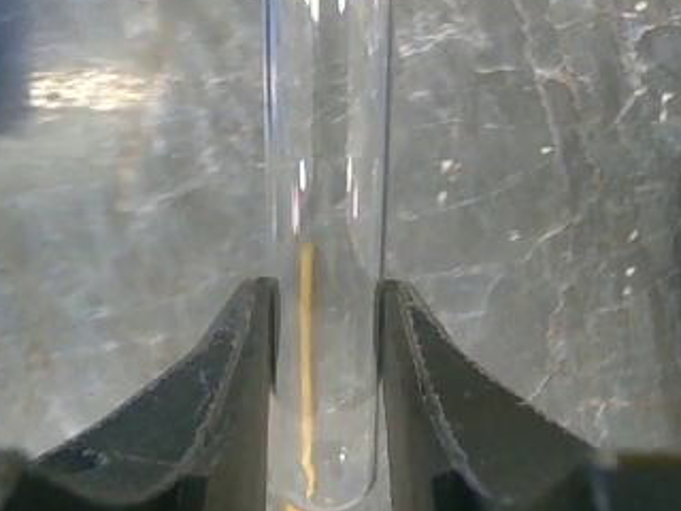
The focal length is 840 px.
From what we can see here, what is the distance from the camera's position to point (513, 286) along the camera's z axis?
0.933ft

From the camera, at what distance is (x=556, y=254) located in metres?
0.28

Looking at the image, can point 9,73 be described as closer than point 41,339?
Yes

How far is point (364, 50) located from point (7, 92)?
150mm

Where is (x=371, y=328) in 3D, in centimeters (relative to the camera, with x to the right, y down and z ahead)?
(0.6, 1.3, 15.1)

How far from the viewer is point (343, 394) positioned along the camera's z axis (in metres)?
0.16

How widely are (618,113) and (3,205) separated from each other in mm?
196

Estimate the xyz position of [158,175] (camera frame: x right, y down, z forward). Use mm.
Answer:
(-56, -25, 256)

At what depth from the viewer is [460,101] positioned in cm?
25.8

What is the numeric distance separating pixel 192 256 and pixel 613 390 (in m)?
0.16

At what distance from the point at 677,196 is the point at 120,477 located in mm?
252

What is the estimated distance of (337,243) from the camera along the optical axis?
0.14m

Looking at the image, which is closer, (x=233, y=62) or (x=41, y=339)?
(x=233, y=62)

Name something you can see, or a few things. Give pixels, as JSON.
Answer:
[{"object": "clear glass test tube", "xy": [330, 171]}]

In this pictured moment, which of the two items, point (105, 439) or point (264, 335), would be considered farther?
point (264, 335)

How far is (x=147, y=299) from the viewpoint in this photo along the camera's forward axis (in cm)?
27.0

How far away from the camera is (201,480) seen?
0.07 metres

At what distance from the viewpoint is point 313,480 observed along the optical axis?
16.1 cm
